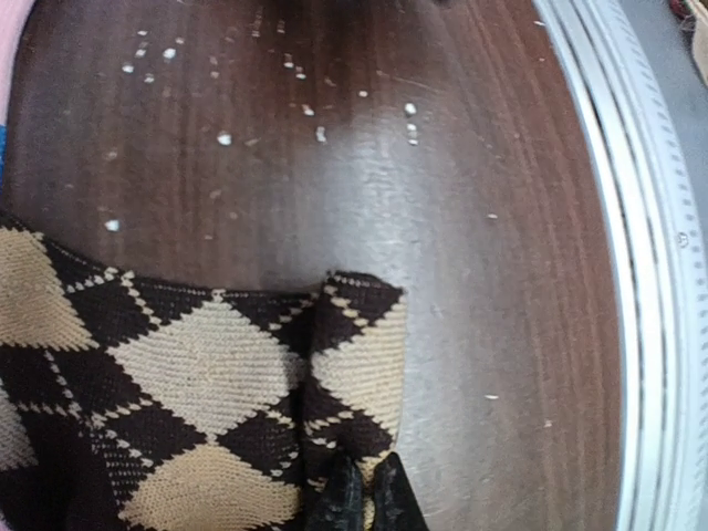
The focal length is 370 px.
Query: Estimate depth: the spot at pixel (274, 200).
Result: That's 10.5 centimetres.
Query: Depth check: which is nearer the camera, the spot at pixel (521, 231) or the spot at pixel (205, 178)?
Result: I'd say the spot at pixel (205, 178).
Query: How far away does the spot at pixel (423, 221) sit from the point where this was shot?
Result: Close to 12.0 centimetres.
Query: Let me know the depth of the spot at pixel (637, 209).
Result: About 16.7 centimetres.
Query: Given 6 centimetres, is the spot at pixel (344, 212) nearer the camera than that? True or false?
Result: False
